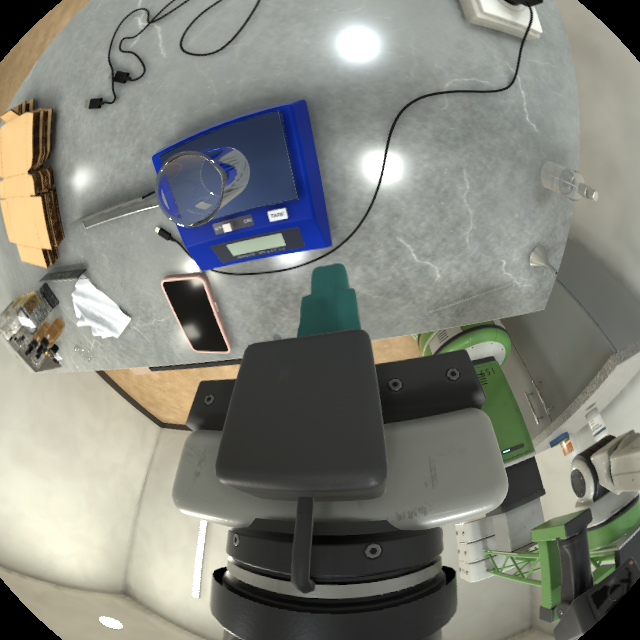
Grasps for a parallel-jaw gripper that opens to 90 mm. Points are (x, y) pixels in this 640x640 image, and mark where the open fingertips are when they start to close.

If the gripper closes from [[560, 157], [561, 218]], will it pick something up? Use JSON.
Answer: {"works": false, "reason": "misses"}

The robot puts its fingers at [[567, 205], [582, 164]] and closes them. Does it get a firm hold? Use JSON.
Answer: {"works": true}

